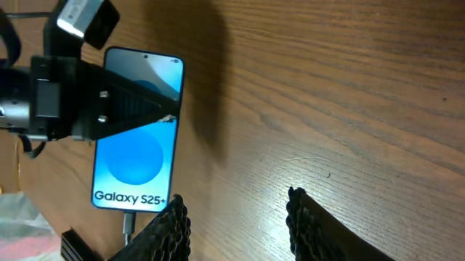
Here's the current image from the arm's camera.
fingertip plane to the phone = 5.0 inches
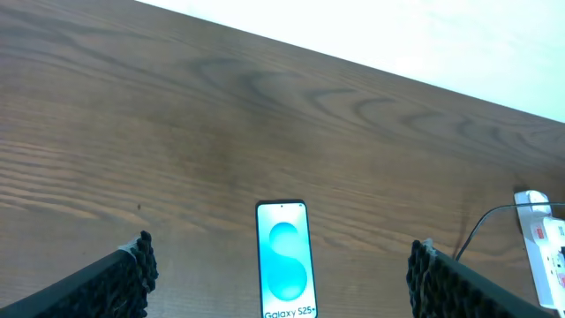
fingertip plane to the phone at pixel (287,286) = 7.7 inches
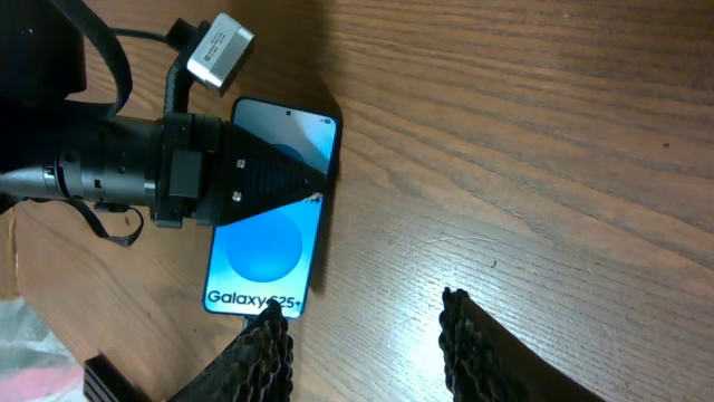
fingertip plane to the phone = 6.1 inches
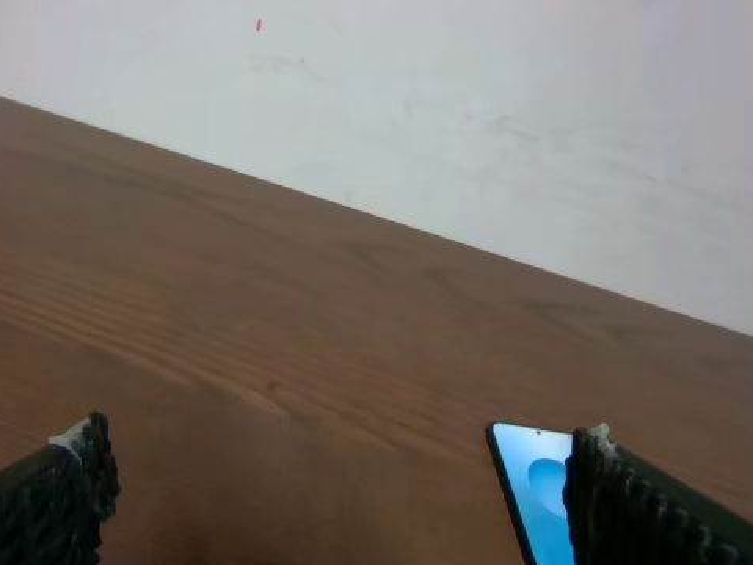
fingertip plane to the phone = 7.3 inches
